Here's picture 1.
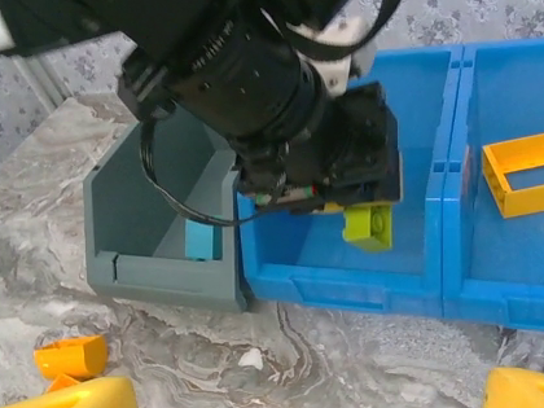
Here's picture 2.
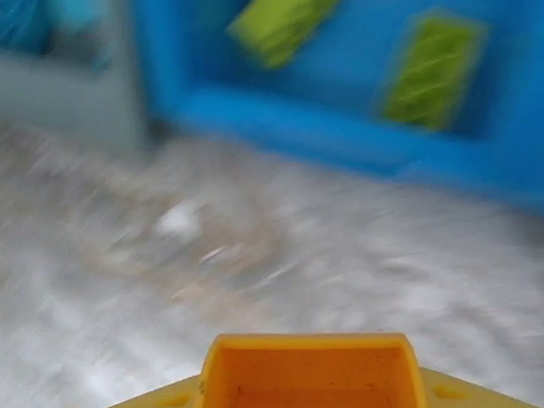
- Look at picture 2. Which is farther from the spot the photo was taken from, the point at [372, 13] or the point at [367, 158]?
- The point at [372, 13].
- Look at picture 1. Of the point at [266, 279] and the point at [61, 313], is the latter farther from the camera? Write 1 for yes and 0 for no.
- 1
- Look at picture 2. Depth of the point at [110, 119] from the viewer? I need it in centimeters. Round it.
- Around 23 cm.
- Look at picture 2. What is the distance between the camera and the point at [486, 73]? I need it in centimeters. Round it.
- Around 26 cm.
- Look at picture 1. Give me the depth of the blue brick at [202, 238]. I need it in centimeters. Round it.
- Around 49 cm.
